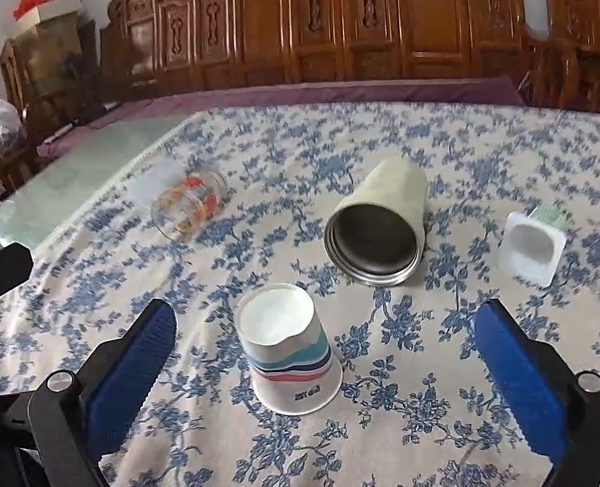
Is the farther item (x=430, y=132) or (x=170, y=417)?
(x=430, y=132)

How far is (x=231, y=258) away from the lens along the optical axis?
1.375ft

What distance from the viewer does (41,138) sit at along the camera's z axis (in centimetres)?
147.4

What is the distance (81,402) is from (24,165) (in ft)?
6.612

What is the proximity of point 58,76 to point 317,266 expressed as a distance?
194.8 centimetres

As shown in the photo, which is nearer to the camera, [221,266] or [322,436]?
[322,436]

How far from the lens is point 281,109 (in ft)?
2.621

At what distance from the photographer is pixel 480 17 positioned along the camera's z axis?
1030 mm

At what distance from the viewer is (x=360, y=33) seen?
4.017ft

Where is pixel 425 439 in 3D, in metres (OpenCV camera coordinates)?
(0.085, 0.142, 0.224)

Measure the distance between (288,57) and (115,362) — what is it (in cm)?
149.7

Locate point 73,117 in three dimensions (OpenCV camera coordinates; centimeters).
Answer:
(-121.9, -62.3, 161.1)

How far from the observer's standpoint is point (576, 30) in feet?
2.948

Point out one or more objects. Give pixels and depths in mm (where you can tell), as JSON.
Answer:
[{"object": "white plastic cup", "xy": [534, 244], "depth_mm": 298}, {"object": "metal tumbler", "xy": [379, 226], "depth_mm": 364}, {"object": "painted glass", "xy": [190, 205]}, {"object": "striped paper cup", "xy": [290, 352], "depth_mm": 223}, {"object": "floral tablecloth", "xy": [388, 457], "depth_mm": 220}]

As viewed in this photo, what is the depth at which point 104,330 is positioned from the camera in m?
0.349

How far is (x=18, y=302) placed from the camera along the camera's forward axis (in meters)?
0.401

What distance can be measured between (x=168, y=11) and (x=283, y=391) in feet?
6.011

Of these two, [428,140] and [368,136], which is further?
[368,136]
